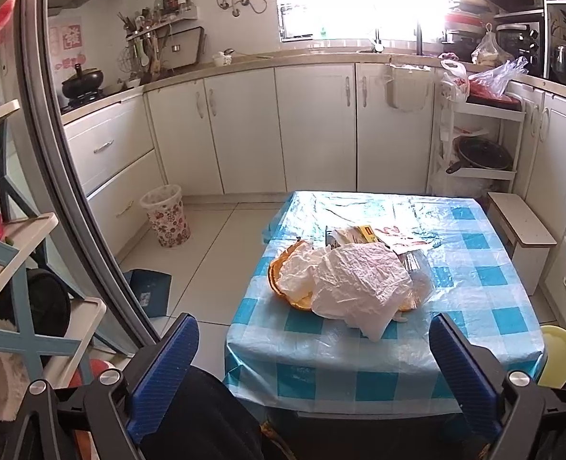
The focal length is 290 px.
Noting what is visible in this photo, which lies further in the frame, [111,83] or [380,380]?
[111,83]

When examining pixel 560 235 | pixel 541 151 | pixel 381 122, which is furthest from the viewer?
pixel 381 122

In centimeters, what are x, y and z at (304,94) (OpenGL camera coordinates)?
(8.8, 63.3, -127.0)

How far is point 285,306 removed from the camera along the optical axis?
463 mm

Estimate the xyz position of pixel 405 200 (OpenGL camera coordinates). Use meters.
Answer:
(0.308, 0.076, -0.699)

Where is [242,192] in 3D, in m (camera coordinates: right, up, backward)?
(-0.231, 0.213, -1.644)

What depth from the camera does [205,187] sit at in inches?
65.68

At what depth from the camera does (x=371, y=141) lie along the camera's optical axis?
52.04 inches

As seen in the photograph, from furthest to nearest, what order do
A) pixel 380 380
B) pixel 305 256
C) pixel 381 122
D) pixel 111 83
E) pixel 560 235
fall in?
pixel 111 83 > pixel 381 122 > pixel 560 235 > pixel 305 256 > pixel 380 380

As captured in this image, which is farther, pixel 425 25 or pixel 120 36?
pixel 120 36

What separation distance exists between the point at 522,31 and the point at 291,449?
6.451 feet

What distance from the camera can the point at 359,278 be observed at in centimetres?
38.6

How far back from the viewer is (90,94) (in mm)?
1210

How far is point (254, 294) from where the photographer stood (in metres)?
0.49

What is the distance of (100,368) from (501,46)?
6.525 feet

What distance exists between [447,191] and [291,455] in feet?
3.87

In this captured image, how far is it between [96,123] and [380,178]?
1.41 meters

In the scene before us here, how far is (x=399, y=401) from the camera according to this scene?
34.4 centimetres

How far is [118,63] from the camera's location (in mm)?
1637

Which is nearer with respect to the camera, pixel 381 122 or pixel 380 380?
pixel 380 380

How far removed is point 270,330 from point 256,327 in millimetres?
22

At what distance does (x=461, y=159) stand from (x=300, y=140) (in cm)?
76.9

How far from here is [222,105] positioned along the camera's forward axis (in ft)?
4.52
